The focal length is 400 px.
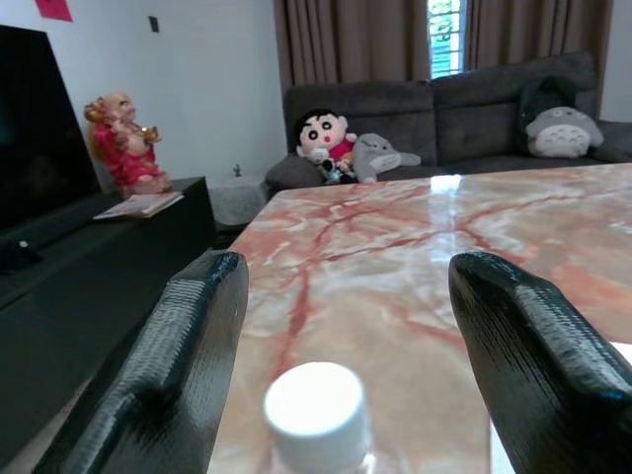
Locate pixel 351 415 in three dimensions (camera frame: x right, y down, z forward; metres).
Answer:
(0.009, 0.053, 0.115)

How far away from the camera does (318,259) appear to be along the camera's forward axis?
0.524 metres

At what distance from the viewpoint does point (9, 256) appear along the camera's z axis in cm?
105.2

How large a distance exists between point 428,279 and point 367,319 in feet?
0.320

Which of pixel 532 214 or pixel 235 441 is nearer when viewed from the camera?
pixel 235 441

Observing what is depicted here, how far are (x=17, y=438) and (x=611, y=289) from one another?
1.171m

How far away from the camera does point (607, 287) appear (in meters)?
0.382

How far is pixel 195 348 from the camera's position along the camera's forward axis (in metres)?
0.062

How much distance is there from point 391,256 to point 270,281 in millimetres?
156

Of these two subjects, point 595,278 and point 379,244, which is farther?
point 379,244

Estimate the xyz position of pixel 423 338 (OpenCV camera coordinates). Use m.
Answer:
(0.091, 0.093, 0.345)

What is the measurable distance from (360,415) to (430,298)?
302 mm

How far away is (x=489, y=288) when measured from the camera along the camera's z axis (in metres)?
0.080

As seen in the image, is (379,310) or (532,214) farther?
(532,214)

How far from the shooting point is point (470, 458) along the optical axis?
23.4 cm

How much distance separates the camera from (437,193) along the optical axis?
2.393ft

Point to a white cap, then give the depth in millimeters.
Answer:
(316, 411), 116 millimeters

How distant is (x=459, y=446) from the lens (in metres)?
0.242
